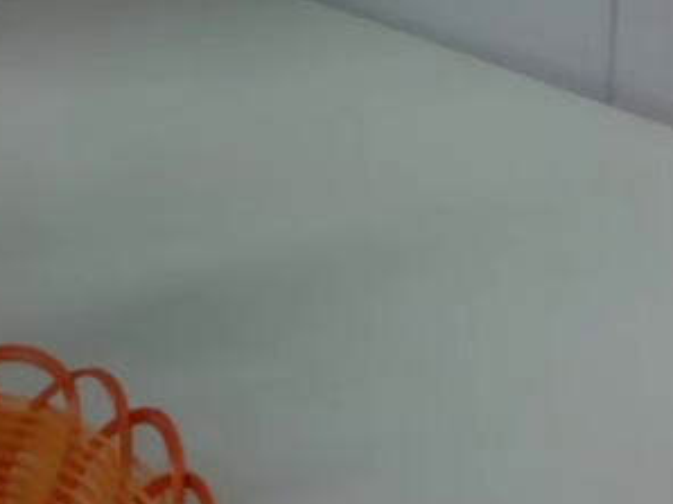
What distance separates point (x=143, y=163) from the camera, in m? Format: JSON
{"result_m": 0.607}
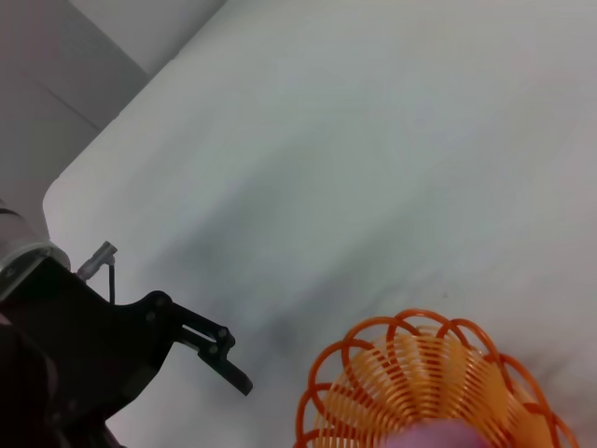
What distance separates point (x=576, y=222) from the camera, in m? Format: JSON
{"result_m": 0.307}
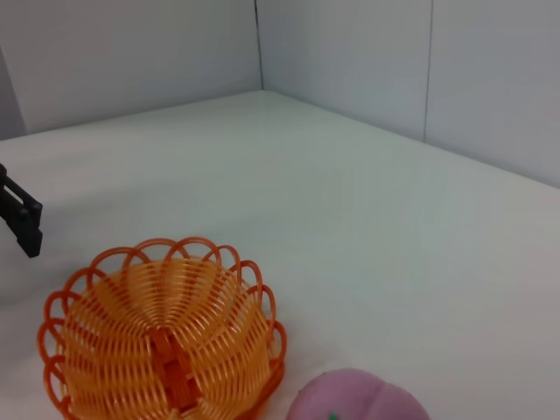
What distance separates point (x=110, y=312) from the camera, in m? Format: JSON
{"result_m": 0.345}
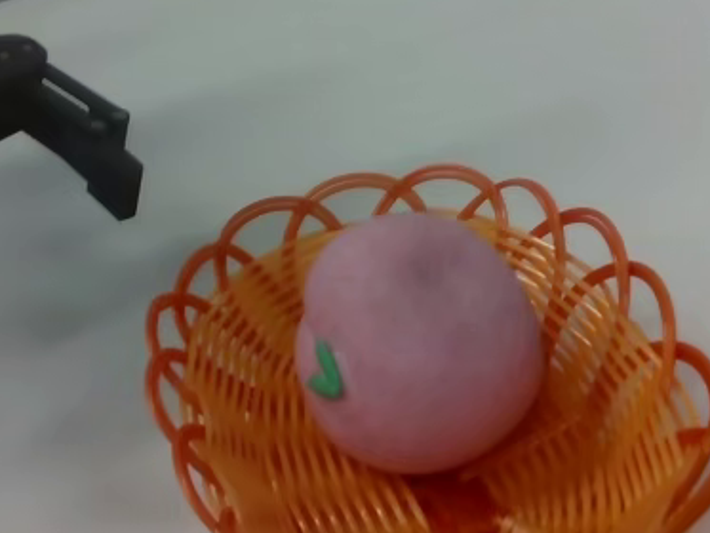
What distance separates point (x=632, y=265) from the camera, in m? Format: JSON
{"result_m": 0.287}
